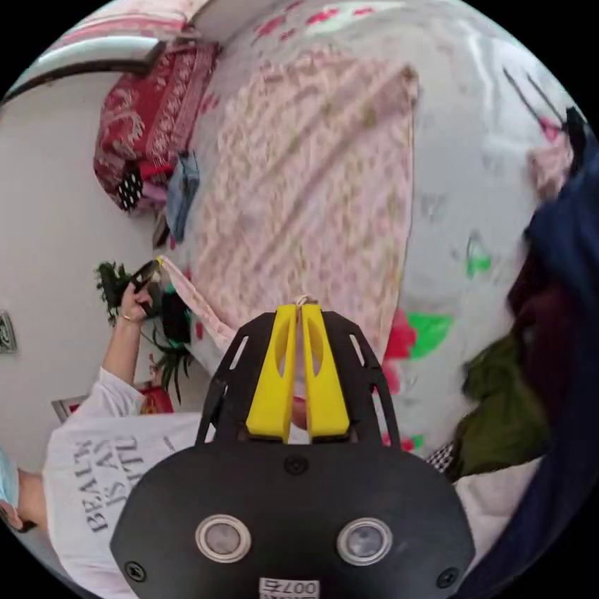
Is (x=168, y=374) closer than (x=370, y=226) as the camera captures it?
No

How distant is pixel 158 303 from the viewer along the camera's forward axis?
989mm

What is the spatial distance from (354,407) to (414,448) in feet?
1.07

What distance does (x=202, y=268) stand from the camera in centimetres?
70.5

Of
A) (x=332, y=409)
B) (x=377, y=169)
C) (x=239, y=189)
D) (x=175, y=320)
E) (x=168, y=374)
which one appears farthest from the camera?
(x=168, y=374)

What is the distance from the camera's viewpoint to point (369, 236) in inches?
11.51

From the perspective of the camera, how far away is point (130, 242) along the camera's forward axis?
1142 millimetres

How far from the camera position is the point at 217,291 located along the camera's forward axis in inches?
24.81

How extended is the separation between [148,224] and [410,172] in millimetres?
1708

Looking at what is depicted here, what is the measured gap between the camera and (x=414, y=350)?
254 mm

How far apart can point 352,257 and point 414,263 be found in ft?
0.32

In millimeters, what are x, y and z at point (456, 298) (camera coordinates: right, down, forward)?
(207, -4, 214)

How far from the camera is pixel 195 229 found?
2.420 feet

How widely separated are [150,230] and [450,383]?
6.061ft

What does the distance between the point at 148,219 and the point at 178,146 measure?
2.271 ft

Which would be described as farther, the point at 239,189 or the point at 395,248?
the point at 239,189

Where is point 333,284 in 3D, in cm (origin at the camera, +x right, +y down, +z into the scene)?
(6.0, -2.6, 34.0)

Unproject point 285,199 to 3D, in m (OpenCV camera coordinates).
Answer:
(-0.028, -0.217, 0.399)

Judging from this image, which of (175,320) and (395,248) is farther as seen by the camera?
(175,320)

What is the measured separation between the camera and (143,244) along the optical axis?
1.23 metres

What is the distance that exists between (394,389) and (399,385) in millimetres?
11

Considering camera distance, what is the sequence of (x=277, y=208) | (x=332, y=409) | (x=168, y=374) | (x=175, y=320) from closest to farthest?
(x=332, y=409) → (x=277, y=208) → (x=175, y=320) → (x=168, y=374)

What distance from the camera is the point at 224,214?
57.3 cm
